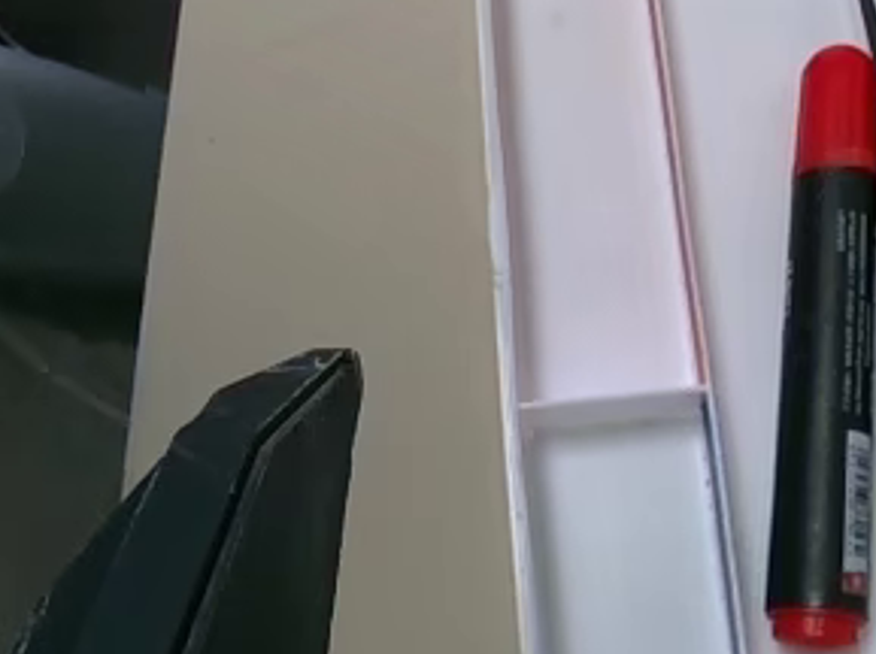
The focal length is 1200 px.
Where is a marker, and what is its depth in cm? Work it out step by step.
Location: (822, 482)
Edges: (783, 346), (871, 349)
Size in the image = √((871 − 783)² + (349 − 346)²) = 88 px
True size ≈ 1.6 cm
Distance = focal length × true size ÷ size in the image = 1200 × 1.6 ÷ 88 = 21.8 cm
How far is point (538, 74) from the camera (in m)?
0.263
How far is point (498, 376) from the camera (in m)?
0.237
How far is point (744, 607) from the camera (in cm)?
21.6
